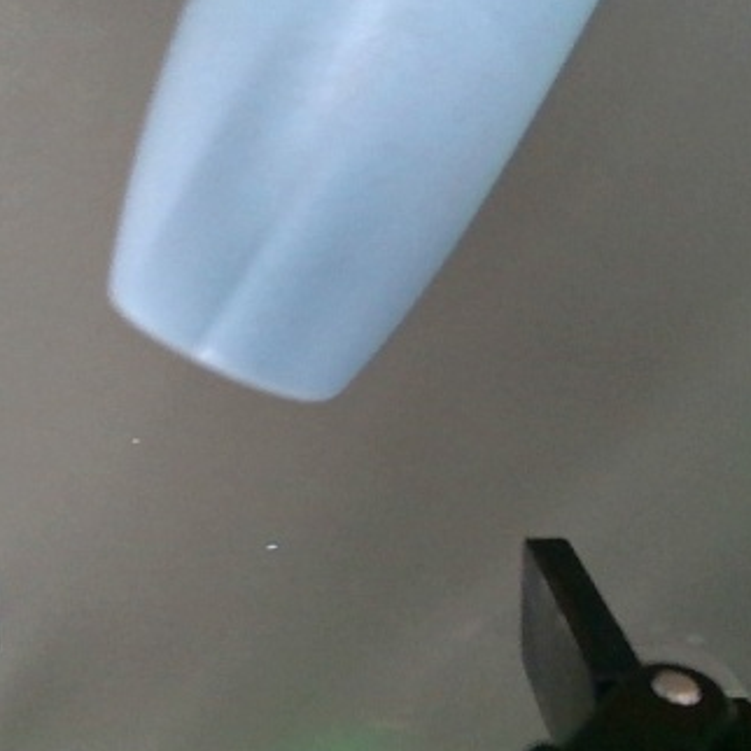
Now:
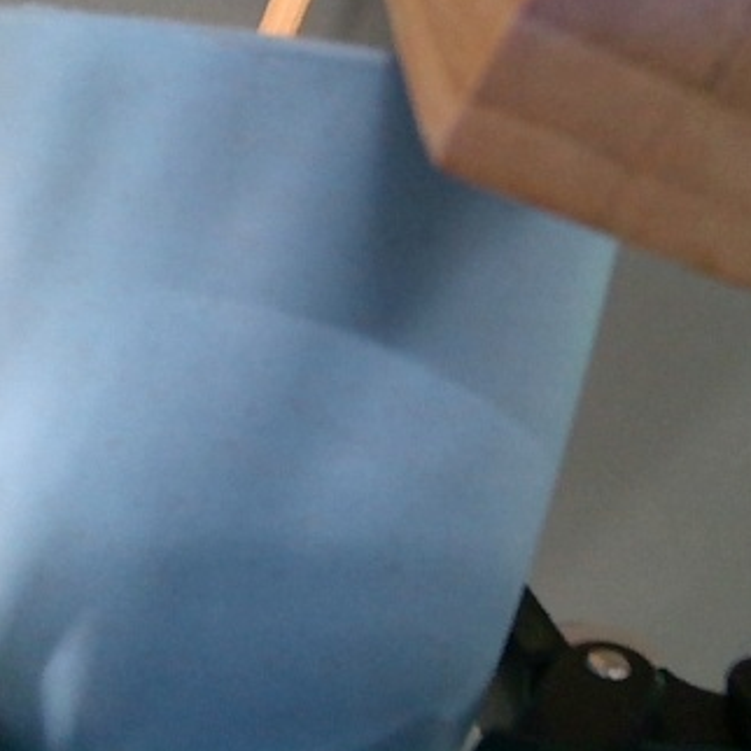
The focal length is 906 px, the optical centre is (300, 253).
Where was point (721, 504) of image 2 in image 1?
[639, 444]
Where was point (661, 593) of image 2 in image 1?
[582, 531]
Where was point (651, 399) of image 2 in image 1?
[582, 337]
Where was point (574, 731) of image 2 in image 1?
on the gripper
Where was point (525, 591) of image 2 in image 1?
on the gripper
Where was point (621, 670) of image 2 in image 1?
on the gripper
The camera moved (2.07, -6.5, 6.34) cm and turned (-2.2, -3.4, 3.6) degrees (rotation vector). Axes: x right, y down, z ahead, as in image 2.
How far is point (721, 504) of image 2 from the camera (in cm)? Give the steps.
Match in image 1: (639, 444)
Lens distortion: small
Corrected for the turn = (639, 444) rotated by (2.2, 3.4, -3.6) degrees = (710, 389)
Shift in y = 389 − 504 = -115 px
Pixels from centre = 389 − 253 = 136 px
Depth = (focal length × move down − pixels from centre × move ahead) / shift = (906 × (-6.5) − 136 × 6.34) / (-115) = (-5889 − 862.24) / (-115) = -6751.24 / (-115) = 58.7 cm
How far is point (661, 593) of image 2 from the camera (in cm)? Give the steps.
Match in image 1: (582, 531)
Lens distortion: small
Corrected for the turn = (582, 531) rotated by (2.2, 3.4, -3.6) degrees = (655, 479)
Shift in y = 479 − 593 = -114 px
Pixels from centre = 479 − 253 = 226 px
Depth = (focal length × move down − pixels from centre × move ahead) / shift = (906 × (-6.5) − 226 × 6.34) / (-114) = (-5889 − 1432.84) / (-114) = -7321.84 / (-114) = 64.2 cm
